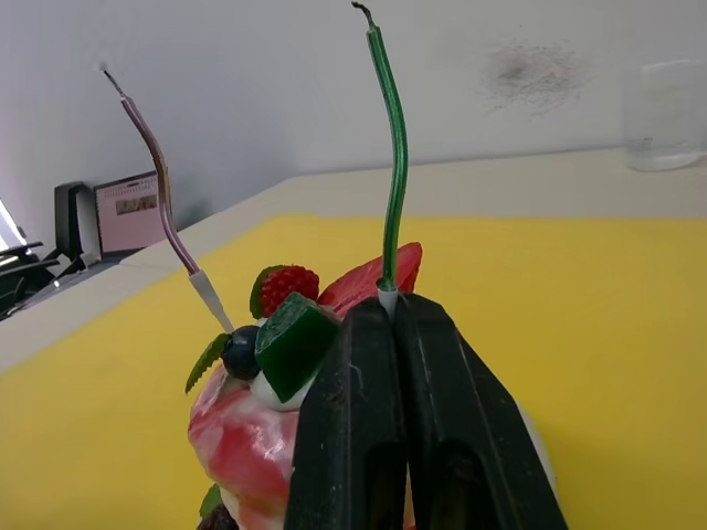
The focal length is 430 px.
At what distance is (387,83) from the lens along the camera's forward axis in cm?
10.0

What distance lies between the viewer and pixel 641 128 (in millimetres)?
420

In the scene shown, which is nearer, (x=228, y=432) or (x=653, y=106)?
(x=228, y=432)

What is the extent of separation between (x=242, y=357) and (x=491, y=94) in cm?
58.6

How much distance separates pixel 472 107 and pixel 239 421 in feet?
1.982

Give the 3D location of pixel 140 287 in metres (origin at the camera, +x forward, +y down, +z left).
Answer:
(0.502, 0.027, 0.247)

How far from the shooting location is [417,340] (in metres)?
0.075

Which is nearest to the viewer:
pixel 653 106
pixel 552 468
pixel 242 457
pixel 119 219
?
pixel 242 457

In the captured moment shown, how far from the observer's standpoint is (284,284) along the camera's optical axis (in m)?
0.132

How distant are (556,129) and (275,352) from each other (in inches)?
22.52

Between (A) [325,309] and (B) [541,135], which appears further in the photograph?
(B) [541,135]

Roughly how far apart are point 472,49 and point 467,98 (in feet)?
0.213

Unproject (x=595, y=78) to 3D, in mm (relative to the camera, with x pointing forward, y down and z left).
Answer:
(507, -222, -292)

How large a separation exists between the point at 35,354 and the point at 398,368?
0.416m

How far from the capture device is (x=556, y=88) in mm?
538

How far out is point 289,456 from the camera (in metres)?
0.099

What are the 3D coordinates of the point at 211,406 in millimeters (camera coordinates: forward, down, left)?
(123, 41, 40)

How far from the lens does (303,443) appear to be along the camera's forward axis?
0.062 metres

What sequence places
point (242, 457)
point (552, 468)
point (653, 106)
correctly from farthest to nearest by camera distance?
1. point (653, 106)
2. point (552, 468)
3. point (242, 457)

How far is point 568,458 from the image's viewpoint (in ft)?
0.496

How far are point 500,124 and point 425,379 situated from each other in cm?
60.8

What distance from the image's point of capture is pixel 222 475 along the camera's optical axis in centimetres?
11.0

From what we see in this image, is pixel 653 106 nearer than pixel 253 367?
No
